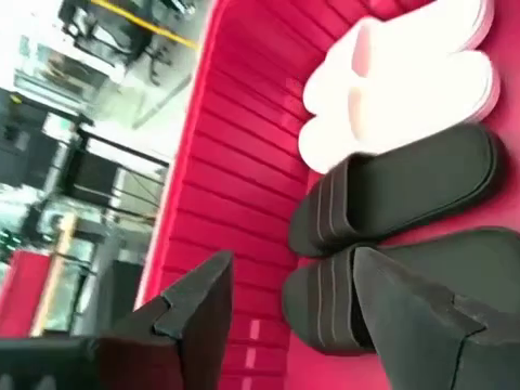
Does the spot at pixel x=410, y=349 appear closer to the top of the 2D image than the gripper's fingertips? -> no
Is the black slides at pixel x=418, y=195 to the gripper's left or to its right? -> right
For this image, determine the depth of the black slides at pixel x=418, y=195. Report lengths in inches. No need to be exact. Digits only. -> 14
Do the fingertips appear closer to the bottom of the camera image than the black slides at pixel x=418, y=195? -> yes
